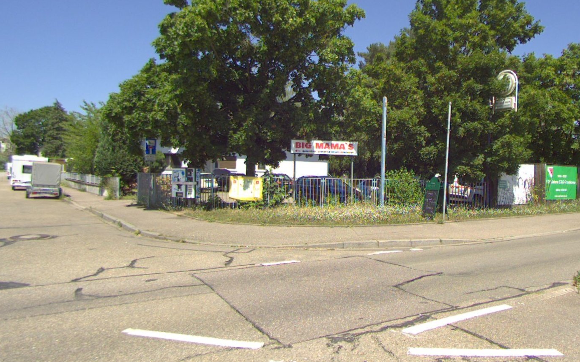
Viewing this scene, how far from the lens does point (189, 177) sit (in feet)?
48.9

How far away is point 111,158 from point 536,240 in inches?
885

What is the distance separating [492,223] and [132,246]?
9.91 metres

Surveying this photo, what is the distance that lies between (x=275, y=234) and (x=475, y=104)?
9130 millimetres

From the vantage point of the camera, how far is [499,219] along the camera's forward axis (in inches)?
508

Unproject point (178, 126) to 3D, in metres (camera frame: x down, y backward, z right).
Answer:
(-1.69, -13.73, -3.58)

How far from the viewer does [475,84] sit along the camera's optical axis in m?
14.6

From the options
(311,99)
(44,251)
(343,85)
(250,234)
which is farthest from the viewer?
(311,99)

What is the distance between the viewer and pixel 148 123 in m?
14.5

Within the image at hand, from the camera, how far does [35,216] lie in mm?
15017

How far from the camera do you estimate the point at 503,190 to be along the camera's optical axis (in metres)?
16.7

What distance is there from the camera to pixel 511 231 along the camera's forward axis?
11.1 metres

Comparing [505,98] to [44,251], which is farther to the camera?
[505,98]

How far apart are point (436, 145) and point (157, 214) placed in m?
10.2

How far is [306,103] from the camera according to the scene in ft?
53.5

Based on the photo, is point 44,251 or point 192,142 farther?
point 192,142

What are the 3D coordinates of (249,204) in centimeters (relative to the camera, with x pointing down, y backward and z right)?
(80, -1476, -141)

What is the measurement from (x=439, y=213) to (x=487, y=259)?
5.71 meters

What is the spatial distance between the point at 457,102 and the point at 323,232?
24.9 feet

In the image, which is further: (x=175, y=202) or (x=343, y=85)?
(x=175, y=202)

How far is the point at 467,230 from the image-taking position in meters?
11.0

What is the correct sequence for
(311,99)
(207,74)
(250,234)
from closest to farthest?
(250,234) → (207,74) → (311,99)

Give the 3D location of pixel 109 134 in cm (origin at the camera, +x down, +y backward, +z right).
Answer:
(-261, -2528, -1050)
